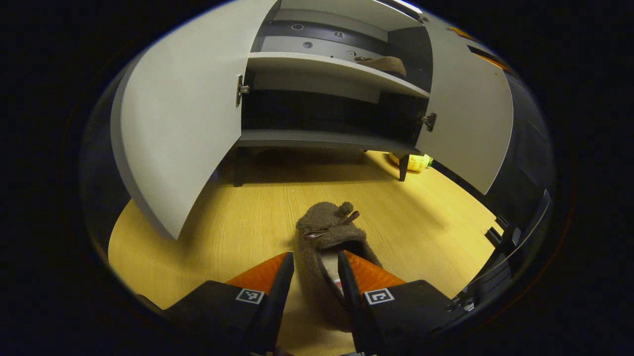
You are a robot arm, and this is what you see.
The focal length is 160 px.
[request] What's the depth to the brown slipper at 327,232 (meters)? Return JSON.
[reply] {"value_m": 0.162}
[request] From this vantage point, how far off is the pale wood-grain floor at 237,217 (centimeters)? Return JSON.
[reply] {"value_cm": 24.5}
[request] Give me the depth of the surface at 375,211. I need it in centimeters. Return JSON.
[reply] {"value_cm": 30.6}
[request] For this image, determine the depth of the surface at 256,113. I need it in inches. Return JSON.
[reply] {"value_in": 18.3}
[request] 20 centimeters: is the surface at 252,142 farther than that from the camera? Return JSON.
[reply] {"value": true}
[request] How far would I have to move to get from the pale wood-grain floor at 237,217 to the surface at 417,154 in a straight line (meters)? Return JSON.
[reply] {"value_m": 0.459}
